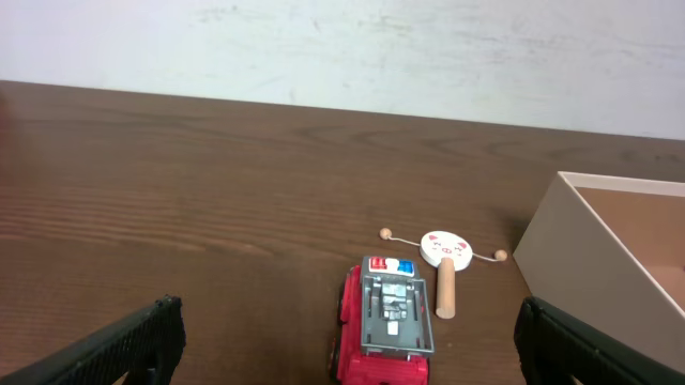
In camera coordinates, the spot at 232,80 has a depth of 22.8 inches.
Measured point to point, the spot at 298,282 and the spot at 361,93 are 15.3 inches apart.
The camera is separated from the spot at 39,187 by 14.5 inches.
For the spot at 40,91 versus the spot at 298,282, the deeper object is the spot at 40,91.
